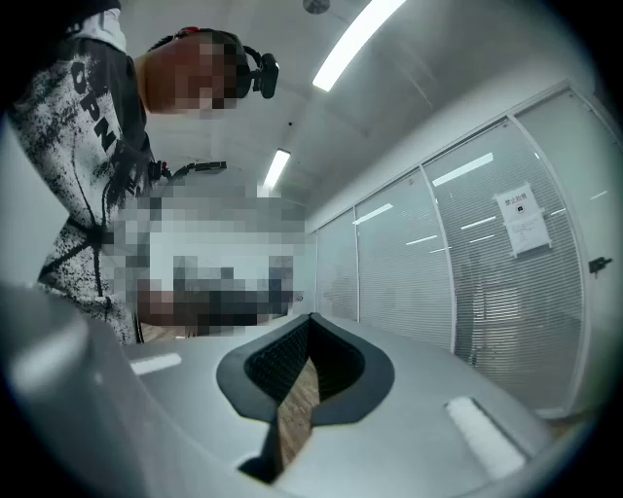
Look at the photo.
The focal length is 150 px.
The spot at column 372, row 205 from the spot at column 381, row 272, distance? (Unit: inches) 35.2 inches
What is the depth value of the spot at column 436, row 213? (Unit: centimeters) 113.3 centimeters
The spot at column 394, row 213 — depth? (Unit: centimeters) 154.7 centimeters
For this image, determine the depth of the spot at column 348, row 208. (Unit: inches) 88.7 inches
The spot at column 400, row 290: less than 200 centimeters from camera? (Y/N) Y
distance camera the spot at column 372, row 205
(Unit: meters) 1.857 meters
